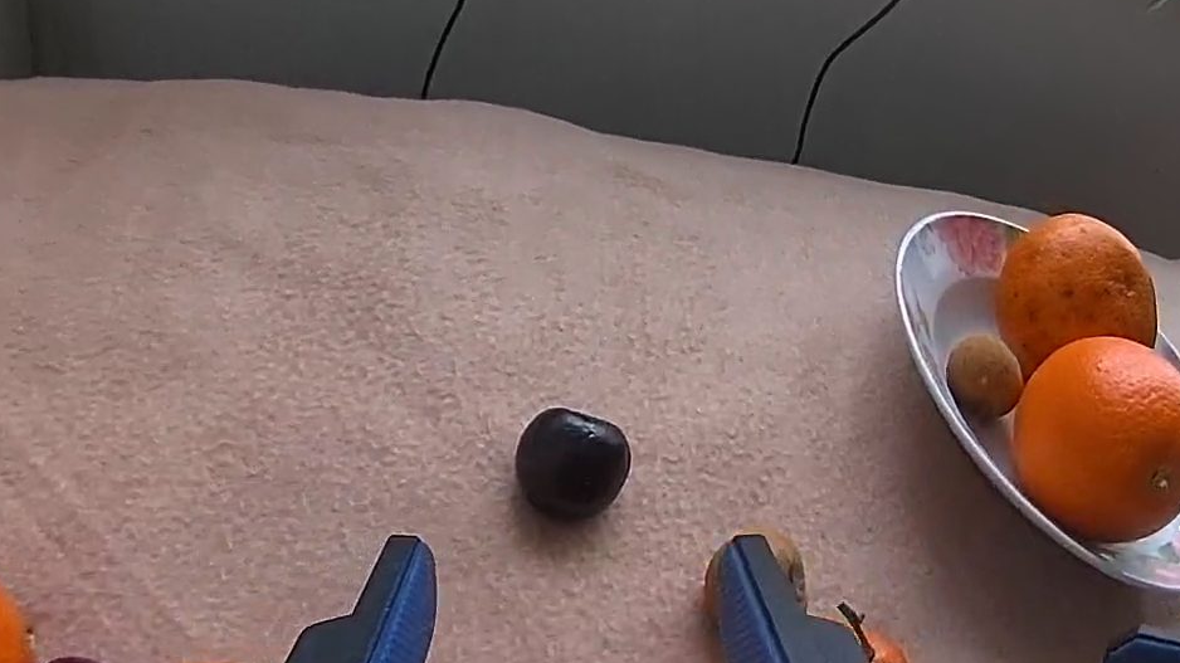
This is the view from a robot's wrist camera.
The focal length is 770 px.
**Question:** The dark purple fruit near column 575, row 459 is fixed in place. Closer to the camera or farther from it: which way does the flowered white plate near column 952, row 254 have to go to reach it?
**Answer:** closer

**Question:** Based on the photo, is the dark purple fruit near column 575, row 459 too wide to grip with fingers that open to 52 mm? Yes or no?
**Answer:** no

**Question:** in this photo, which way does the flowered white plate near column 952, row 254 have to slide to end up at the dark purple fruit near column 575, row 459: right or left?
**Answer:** left

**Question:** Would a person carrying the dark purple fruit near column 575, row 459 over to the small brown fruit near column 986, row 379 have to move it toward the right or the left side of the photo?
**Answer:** right

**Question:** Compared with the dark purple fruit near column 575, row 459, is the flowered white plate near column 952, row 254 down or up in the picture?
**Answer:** up

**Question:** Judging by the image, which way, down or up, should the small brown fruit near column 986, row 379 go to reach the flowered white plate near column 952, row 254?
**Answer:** up

